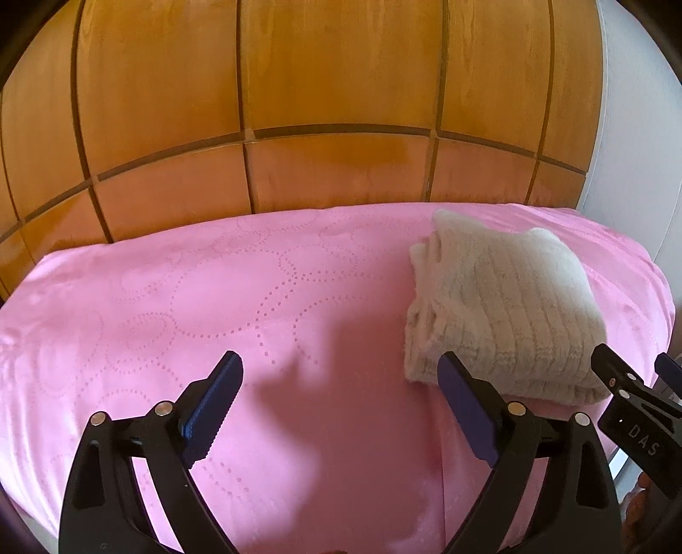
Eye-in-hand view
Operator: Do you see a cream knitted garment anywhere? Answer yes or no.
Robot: yes
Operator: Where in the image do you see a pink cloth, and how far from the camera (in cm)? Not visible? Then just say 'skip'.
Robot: <213, 298>, 29.5cm
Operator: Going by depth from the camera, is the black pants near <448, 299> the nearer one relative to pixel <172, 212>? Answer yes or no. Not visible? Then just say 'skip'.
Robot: skip
